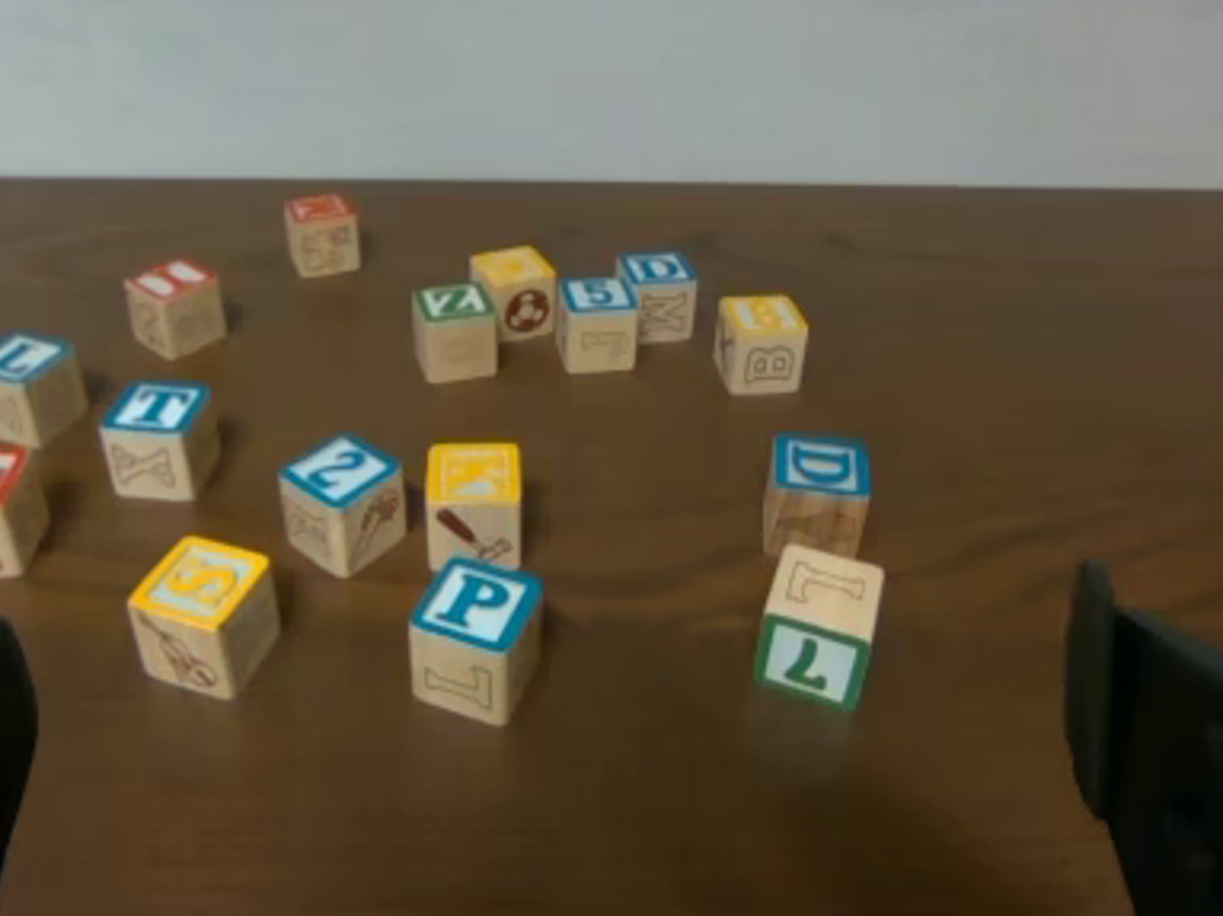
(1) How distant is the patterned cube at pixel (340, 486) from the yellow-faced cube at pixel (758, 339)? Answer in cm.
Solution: Estimated: 18.5 centimetres.
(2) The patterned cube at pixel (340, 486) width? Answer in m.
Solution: Roughly 0.043 metres.
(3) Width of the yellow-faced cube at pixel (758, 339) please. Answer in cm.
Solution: 3.5 centimetres wide.
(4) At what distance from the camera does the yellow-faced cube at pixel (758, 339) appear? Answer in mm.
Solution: 425 millimetres from the camera.
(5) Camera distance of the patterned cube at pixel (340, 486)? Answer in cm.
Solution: That's 33.3 centimetres.
